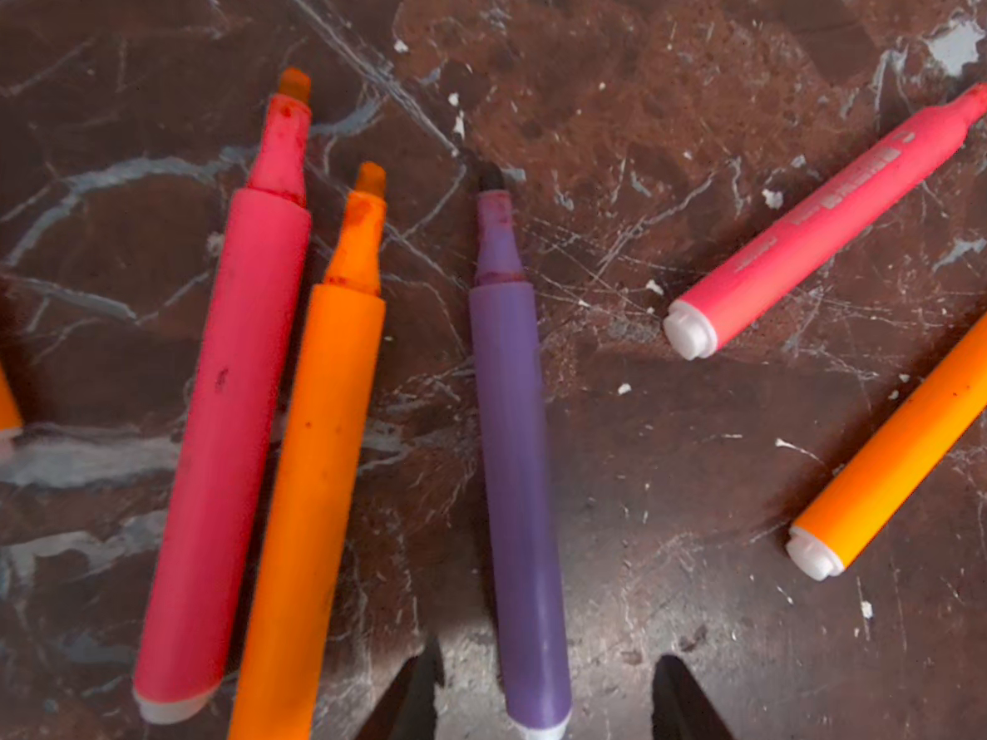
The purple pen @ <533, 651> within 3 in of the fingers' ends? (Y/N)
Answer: Y.
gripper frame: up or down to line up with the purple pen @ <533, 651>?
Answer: For pointing at the purple pen @ <533, 651>, the required vertical shift in the end effector's frame is down.
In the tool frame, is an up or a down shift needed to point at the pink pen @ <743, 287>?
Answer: For pointing at the pink pen @ <743, 287>, the required vertical shift in the tool frame is up.
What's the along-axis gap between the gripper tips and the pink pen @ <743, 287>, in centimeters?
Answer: Along the tool axis, the pink pen @ <743, 287> sits beyond the tool tip by 7 cm.
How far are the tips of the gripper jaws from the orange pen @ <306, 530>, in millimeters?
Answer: The straight-line distance between the gripper tips and the orange pen @ <306, 530> is 54 mm.
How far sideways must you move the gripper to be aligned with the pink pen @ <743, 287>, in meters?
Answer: The sideways correction needed to align the end effector with the pink pen @ <743, 287> is 0.05 m right.
